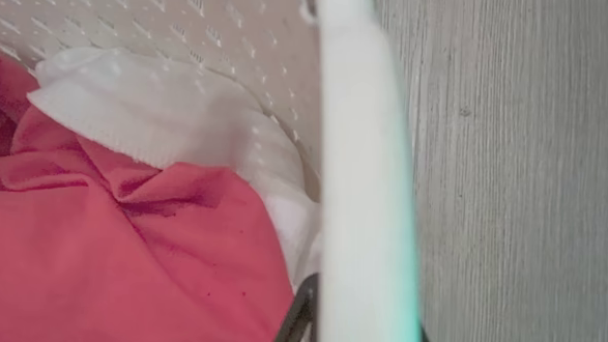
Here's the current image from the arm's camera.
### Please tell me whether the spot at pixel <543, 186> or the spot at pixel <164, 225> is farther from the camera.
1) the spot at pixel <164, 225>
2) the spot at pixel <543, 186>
2)

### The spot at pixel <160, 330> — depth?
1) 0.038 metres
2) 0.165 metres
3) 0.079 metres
2)

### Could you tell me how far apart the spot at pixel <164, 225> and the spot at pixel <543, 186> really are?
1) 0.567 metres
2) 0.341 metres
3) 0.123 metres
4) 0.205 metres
4)

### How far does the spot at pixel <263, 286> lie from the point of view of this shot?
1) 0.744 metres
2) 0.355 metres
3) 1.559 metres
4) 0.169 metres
4)

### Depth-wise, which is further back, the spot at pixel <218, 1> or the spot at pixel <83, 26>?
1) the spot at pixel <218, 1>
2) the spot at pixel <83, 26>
2)

